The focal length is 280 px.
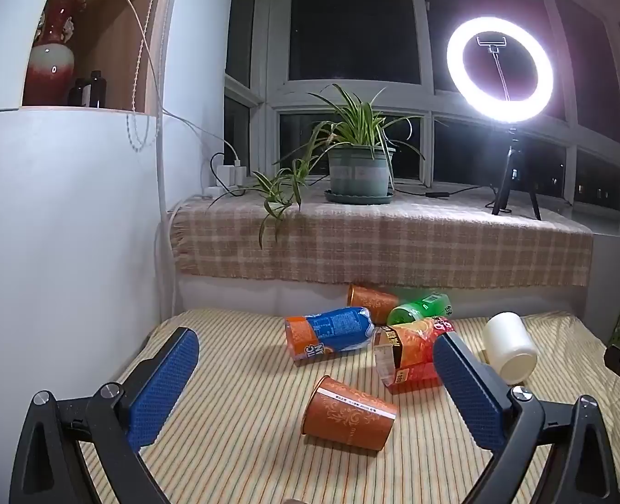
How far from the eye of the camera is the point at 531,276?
1.439 ft

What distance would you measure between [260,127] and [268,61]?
0.314 m

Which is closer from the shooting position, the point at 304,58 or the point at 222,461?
the point at 222,461

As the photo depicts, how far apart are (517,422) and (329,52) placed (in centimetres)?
132.8

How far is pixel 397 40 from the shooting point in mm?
947

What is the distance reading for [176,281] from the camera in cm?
53.9

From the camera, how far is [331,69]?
1036 millimetres

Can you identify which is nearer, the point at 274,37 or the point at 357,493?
the point at 357,493

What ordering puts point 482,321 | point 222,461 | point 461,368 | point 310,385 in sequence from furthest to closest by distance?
1. point 482,321
2. point 310,385
3. point 222,461
4. point 461,368

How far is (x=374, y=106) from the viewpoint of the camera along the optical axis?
1.040 metres

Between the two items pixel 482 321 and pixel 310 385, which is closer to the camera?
pixel 310 385

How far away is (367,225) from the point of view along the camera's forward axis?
0.461 metres

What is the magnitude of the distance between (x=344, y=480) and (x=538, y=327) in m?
0.448

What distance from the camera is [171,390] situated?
0.079 metres

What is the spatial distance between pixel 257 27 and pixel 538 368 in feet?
4.750

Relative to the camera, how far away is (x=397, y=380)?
0.300 metres

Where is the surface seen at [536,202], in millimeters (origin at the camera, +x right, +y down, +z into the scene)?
(480, -106, 451)

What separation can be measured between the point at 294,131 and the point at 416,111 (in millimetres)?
541

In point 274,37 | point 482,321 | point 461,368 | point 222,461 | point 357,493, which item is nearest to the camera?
point 461,368

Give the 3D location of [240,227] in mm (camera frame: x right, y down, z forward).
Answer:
(-122, -44, 489)

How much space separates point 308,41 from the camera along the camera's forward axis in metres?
0.998

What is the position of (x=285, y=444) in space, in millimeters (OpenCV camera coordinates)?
(-26, 202, 246)

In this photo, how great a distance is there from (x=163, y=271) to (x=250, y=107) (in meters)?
0.847
